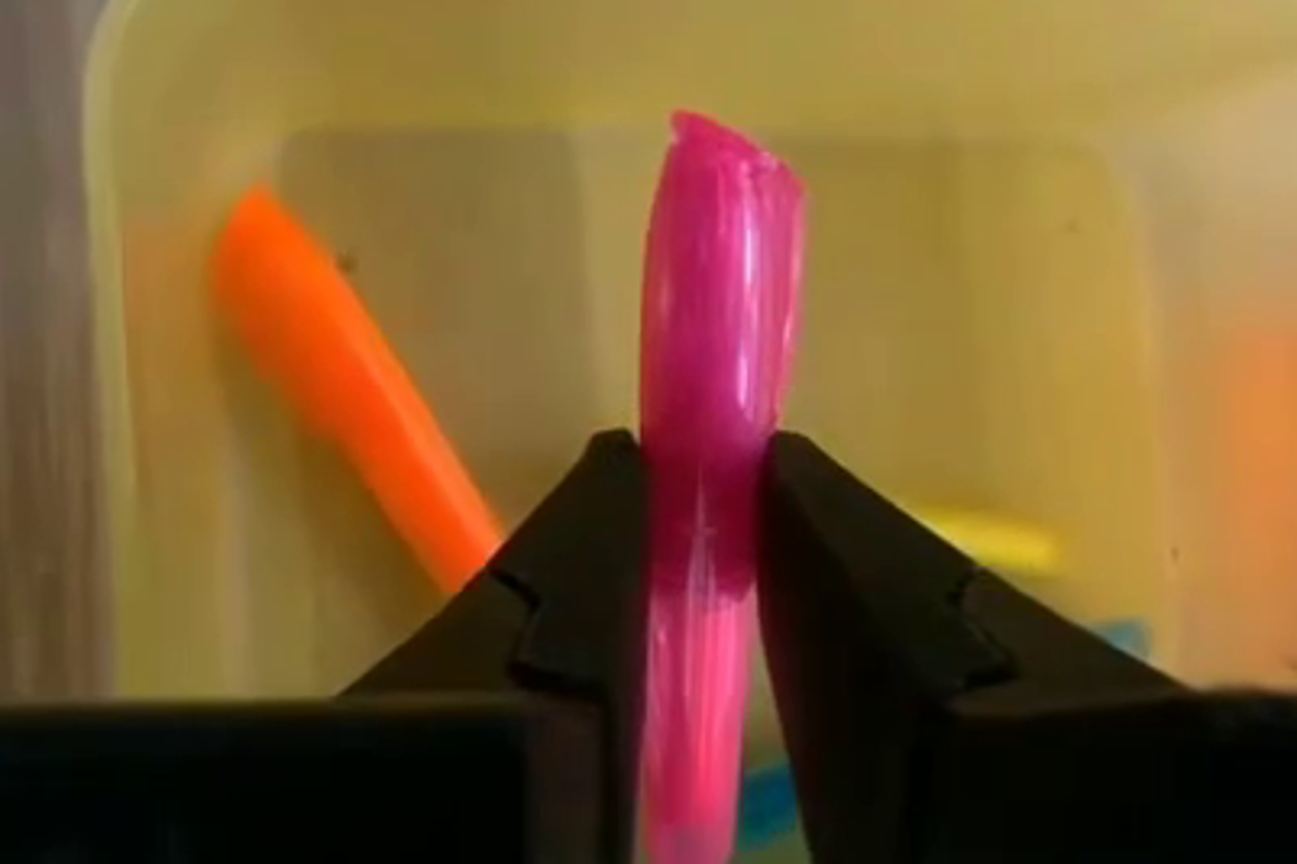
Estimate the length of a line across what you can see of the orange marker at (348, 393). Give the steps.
Actual size ≈ 1.6 cm
Edge pixels: (303, 426), (400, 357)
Size in pixels = √((400 − 303)² + (426 − 357)²) = 119 px
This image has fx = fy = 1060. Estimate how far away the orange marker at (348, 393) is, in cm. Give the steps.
Depth = focal length × actual size / size in pixels = 1060 × 1.6 / 119 = 14.3 cm
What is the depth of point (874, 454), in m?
0.177
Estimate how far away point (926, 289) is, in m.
0.182
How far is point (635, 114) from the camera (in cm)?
16.2
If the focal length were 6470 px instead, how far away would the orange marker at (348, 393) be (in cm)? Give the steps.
Depth = focal length × actual size / size in pixels = 6470 × 1.6 / 119 = 87.0 cm
